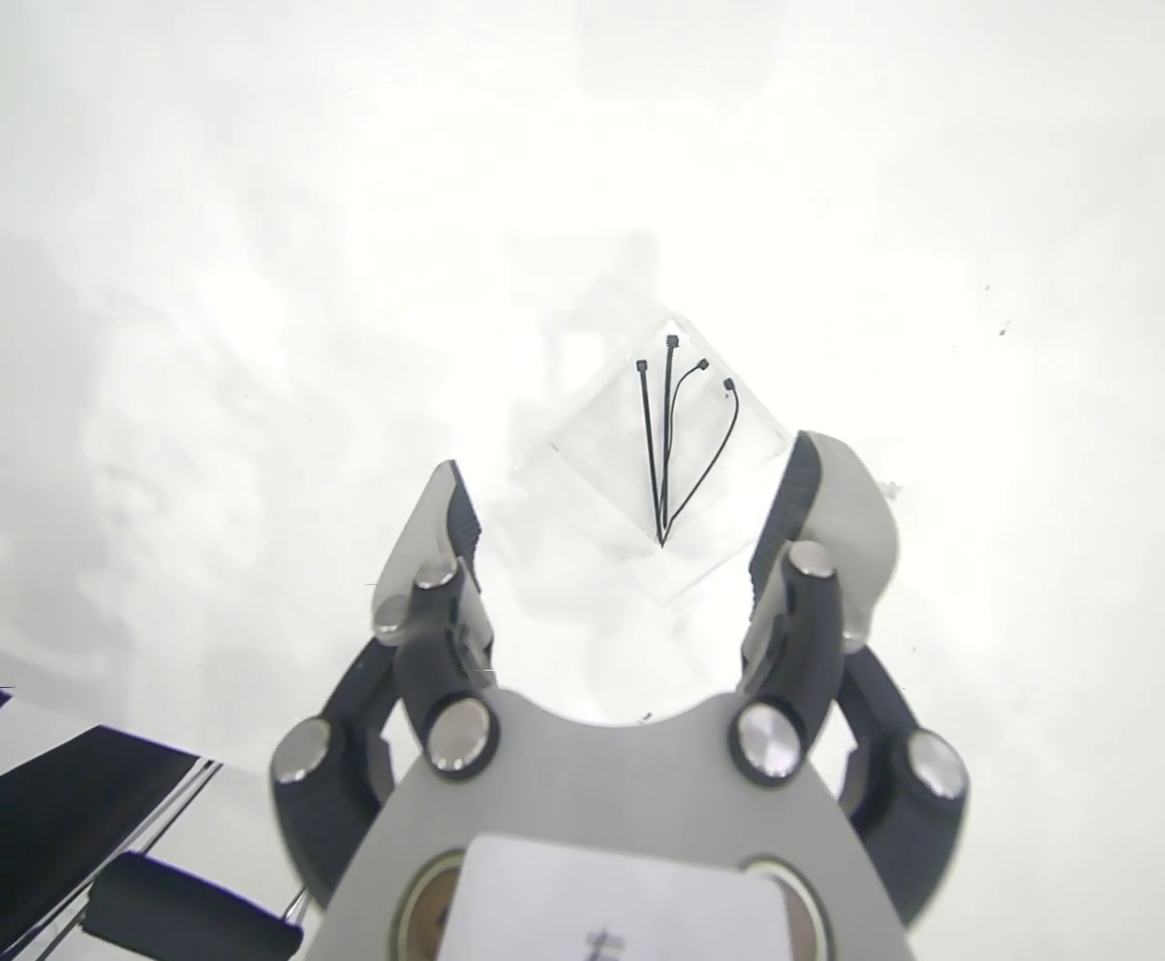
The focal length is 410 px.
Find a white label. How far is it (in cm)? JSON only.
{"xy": [528, 899], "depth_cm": 4.3}
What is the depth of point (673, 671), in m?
0.252
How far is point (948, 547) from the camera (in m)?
0.208
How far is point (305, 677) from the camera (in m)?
0.275
